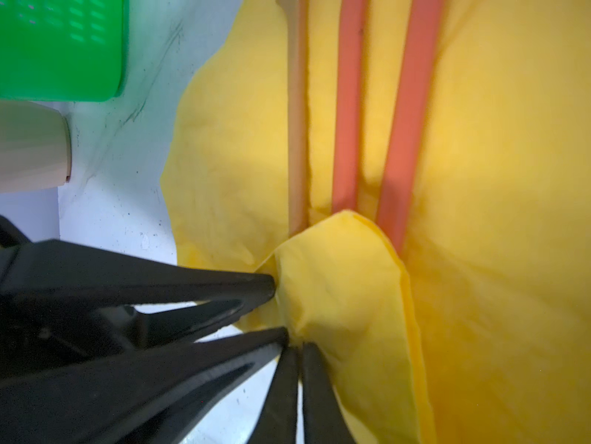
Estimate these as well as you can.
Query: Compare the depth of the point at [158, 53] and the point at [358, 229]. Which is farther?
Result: point at [158, 53]
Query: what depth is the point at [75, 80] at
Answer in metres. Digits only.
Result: 0.184
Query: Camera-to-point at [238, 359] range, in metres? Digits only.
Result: 0.080
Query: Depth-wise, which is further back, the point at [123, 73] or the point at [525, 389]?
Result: point at [123, 73]
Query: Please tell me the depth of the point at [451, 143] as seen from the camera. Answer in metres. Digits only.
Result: 0.064
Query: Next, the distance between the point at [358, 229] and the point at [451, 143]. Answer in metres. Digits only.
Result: 0.032
